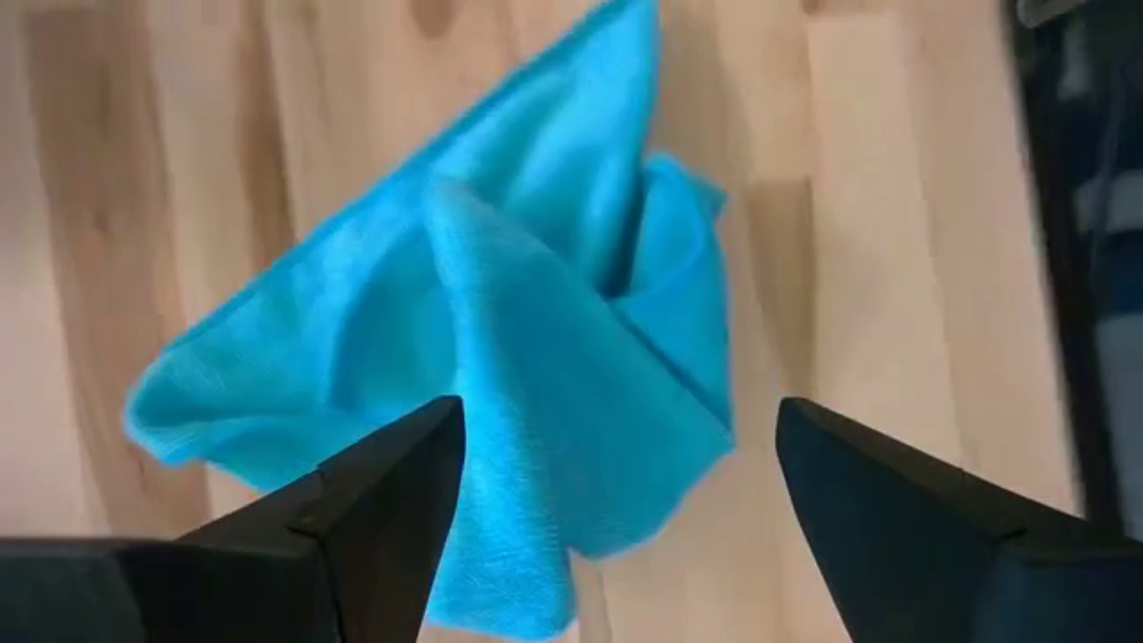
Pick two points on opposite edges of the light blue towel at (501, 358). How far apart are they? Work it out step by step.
Real size ≈ 17.0 cm
Edges: (370, 192), (644, 540)
Size in pixels = √((644 − 370)² + (540 − 192)²) = 443 px
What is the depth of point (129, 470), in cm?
21.7
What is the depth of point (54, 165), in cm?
21.6
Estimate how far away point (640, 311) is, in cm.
20.1
